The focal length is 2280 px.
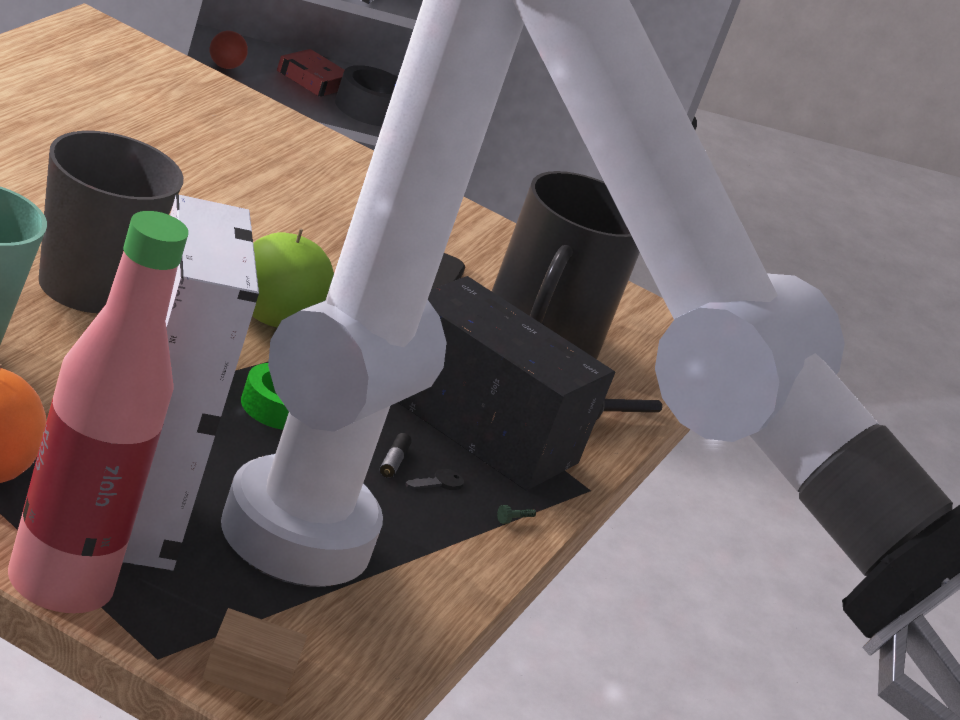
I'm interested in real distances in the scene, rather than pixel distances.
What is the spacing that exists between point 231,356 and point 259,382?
0.24 metres

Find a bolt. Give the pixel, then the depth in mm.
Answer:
(509, 514), 1458 mm

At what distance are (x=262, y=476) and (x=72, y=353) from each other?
0.650ft

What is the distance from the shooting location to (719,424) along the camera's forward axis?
1.16 metres

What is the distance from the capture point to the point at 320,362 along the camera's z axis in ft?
4.19

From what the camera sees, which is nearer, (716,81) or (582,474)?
(582,474)

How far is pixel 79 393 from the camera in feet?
3.89

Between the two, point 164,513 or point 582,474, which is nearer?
point 164,513

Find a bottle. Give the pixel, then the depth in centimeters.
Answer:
(102, 432), 119.2 centimeters

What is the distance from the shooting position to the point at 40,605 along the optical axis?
4.095 feet

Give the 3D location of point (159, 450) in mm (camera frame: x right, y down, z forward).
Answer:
(-178, 50, 1267)

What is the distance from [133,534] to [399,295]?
0.675 feet

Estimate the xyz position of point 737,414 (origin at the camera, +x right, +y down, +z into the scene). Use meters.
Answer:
(0.130, 0.028, 1.153)

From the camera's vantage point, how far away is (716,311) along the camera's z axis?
1.14 meters

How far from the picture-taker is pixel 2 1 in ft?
10.51

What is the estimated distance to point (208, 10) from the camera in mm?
3515

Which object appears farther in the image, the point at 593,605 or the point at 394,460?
the point at 593,605

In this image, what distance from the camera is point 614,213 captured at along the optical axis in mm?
1689

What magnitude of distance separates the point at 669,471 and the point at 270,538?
195.7 centimetres
